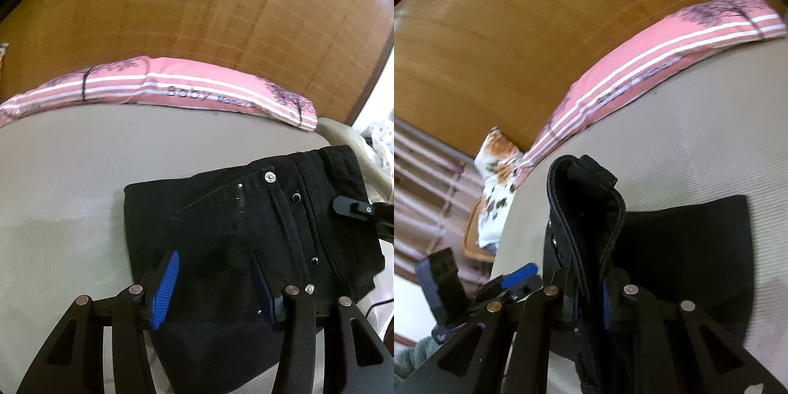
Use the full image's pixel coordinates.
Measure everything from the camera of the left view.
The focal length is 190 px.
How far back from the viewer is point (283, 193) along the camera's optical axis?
0.493 ft

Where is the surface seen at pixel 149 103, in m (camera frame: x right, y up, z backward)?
(-0.108, 0.207, -0.371)

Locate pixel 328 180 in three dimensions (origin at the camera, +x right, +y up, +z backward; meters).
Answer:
(0.133, 0.018, -0.156)

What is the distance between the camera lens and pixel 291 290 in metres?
0.069

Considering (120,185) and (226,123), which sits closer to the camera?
(120,185)

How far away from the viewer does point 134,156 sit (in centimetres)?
27.5

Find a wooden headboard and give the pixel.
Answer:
[182, 33]

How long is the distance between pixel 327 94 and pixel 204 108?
565 mm

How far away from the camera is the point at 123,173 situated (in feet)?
0.822

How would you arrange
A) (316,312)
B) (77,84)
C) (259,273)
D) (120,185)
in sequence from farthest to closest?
(77,84) → (120,185) → (259,273) → (316,312)

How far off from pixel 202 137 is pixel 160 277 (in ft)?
0.982

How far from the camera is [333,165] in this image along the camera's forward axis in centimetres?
15.5

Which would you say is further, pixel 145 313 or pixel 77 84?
pixel 77 84

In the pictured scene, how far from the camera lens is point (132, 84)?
32.5 centimetres

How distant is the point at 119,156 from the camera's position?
0.268 metres

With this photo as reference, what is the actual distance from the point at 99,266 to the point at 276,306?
6.97 inches

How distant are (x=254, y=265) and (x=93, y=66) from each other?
2.030 feet

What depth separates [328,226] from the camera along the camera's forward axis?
0.140m

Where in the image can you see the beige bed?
[49,194]
